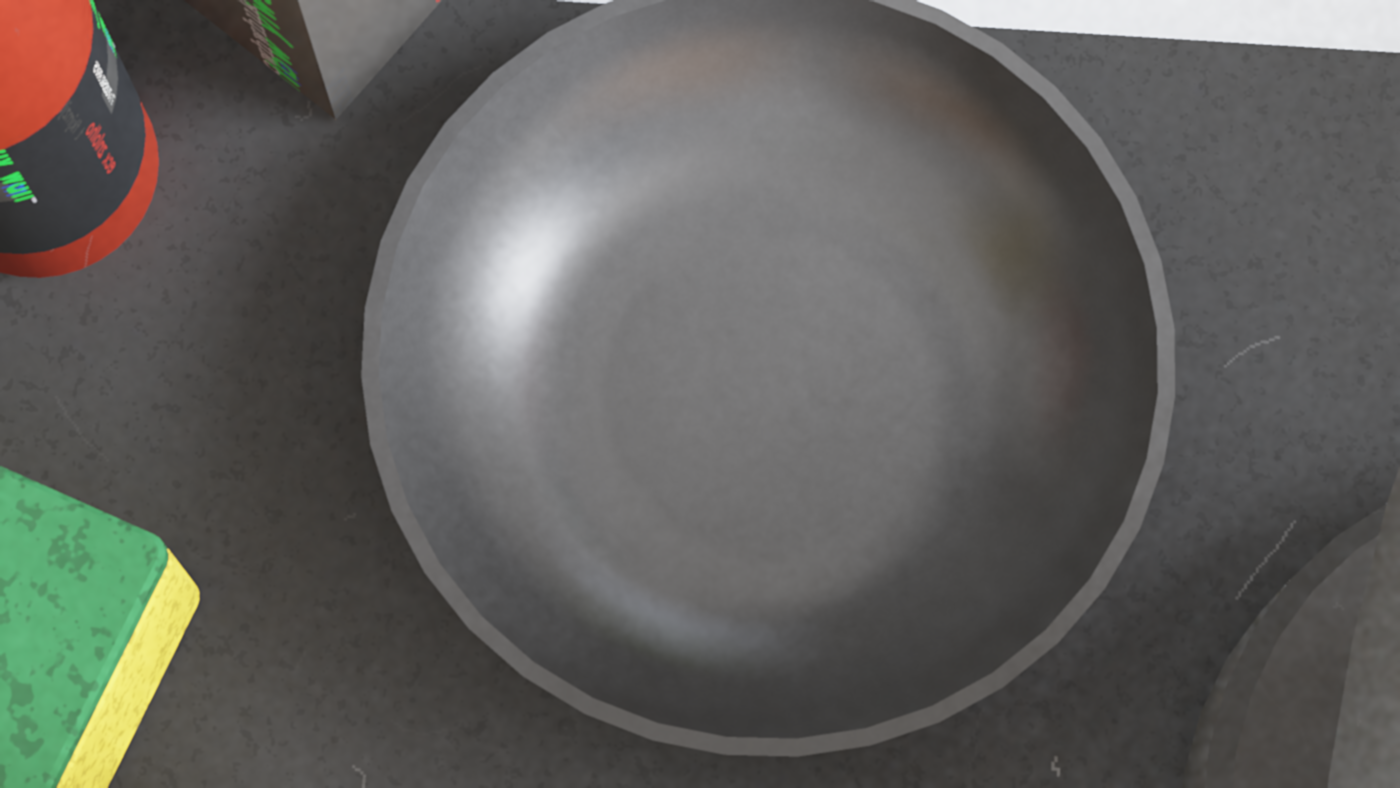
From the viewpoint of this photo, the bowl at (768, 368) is 0.579m away.
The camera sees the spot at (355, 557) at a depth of 0.574m.
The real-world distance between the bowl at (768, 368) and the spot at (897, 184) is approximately 0.042m.
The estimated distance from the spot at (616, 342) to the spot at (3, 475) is 0.113m.
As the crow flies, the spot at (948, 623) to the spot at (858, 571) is 0.021m.
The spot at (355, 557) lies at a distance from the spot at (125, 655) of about 0.054m.
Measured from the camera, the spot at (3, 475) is 0.536m away.
